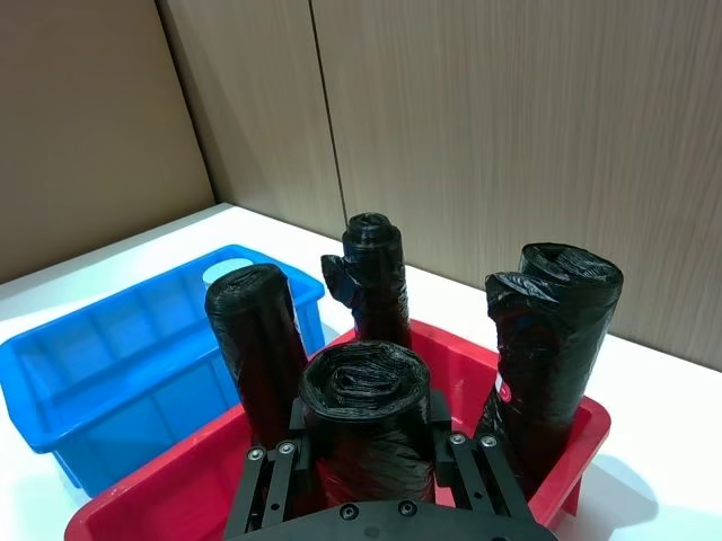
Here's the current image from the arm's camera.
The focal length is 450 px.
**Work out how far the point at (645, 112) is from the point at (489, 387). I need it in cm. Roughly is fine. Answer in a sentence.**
It's about 22 centimetres.

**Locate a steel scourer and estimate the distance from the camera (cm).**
I can't spot any steel scourer.

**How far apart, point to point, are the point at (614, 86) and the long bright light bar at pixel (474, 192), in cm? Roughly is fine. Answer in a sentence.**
I don't see a long bright light bar.

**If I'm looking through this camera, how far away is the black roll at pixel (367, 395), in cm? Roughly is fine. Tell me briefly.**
14 centimetres from the camera.

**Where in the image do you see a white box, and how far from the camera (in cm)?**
I can't tell, because I don't see any white box.

